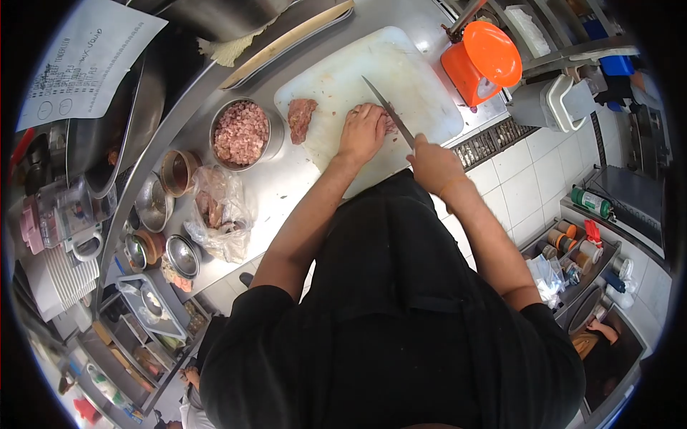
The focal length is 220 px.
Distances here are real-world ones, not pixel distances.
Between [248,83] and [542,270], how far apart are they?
1.752 m

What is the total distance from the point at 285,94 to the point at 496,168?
1475 millimetres

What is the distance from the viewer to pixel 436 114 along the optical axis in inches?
18.35

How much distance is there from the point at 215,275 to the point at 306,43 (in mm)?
837

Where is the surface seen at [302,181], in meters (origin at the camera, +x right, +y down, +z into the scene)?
(-0.107, -0.096, 0.586)

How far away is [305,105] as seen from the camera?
0.465 m

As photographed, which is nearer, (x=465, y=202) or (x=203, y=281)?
(x=465, y=202)

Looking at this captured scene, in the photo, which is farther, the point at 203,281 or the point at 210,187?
the point at 203,281

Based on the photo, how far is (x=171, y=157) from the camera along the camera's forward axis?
525 millimetres

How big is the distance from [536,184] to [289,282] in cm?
195.0

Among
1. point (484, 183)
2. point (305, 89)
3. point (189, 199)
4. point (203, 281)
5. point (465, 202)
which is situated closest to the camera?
point (465, 202)

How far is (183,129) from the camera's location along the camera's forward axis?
56.7 centimetres

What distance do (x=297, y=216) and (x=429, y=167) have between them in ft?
0.827

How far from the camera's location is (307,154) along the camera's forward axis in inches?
21.80

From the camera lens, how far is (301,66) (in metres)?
0.463

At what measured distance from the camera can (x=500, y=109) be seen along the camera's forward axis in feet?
1.560

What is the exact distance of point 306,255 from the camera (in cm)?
36.2

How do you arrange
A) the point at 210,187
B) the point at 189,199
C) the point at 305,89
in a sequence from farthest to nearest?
the point at 189,199 > the point at 210,187 > the point at 305,89

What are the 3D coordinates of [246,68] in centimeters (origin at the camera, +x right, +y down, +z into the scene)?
(-25.5, -39.6, 44.8)

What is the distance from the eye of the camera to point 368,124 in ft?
1.397

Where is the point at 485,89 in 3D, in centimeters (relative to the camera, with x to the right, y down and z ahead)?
(39.0, -34.8, 42.8)

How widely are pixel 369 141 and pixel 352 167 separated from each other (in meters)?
0.066
